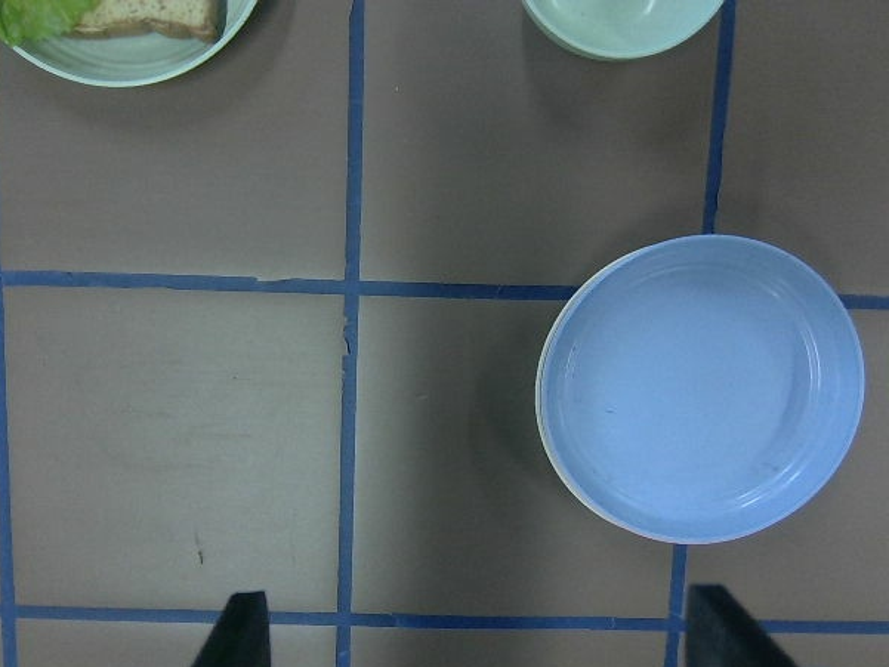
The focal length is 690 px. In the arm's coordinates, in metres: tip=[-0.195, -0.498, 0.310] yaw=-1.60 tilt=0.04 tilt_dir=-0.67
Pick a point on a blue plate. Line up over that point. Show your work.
Blue plate: pixel (700, 373)
Spot straight below the gripper: (429, 403)
Offset right in the picture: about 0.189 m
Offset up in the picture: about 0.018 m
Picture right, in the arm's axes = (cos(yaw), sin(yaw)) = (cos(-1.60), sin(-1.60)) = (-0.029, -1.000)
Picture up, in the arm's axes = (-sin(yaw), cos(yaw)) = (1.000, -0.029)
Move = offset right * picture right + offset up * picture up = 0.189 * (-0.029, -1.000) + 0.018 * (1.000, -0.029) = (0.013, -0.190) m
Target = tip + move = (-0.195, -0.498) + (0.013, -0.190) = (-0.182, -0.688) m
Length of the move = sqrt(0.013^2 + (-0.190)^2) = 0.190 m
Lined up before the move (within 0.02 m)? 0.190 >= 0.02, so no
